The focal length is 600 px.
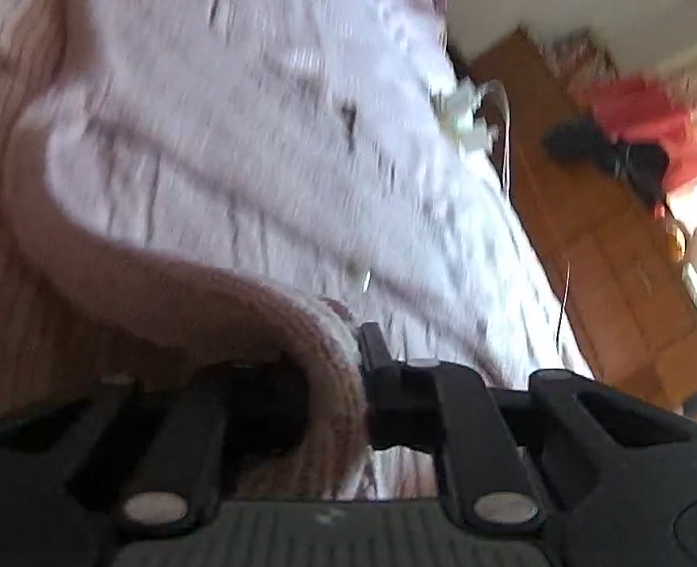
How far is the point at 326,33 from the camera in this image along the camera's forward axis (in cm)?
64.6

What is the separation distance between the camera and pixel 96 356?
0.181 m

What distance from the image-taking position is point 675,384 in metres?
1.660

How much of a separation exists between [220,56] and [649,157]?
2.228 m

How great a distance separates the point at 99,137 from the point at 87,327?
83 mm

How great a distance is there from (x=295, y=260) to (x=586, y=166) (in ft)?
6.875

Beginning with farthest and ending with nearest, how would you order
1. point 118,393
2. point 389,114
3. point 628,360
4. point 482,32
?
point 482,32
point 628,360
point 389,114
point 118,393

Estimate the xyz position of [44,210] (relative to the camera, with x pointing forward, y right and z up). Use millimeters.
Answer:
(159, -90, 19)

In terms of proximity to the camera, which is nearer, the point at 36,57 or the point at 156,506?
the point at 156,506

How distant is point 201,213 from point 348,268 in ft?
0.422

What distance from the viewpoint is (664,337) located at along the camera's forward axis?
1738 mm

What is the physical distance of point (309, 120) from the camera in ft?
1.468

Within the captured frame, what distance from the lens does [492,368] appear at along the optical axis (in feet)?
1.715

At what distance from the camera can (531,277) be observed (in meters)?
1.060

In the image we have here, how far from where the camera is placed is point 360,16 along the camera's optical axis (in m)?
0.947

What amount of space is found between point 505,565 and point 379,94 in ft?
2.336

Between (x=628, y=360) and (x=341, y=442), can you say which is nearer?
(x=341, y=442)

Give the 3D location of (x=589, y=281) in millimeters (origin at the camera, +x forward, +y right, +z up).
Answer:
(1962, 835, -12)

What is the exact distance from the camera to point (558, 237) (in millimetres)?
2100

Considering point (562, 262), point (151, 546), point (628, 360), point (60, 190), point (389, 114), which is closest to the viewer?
point (151, 546)

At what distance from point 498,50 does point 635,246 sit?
1278 millimetres

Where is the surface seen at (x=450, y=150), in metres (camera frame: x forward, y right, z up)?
(0.949, 0.167, 0.215)

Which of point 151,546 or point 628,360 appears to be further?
point 628,360
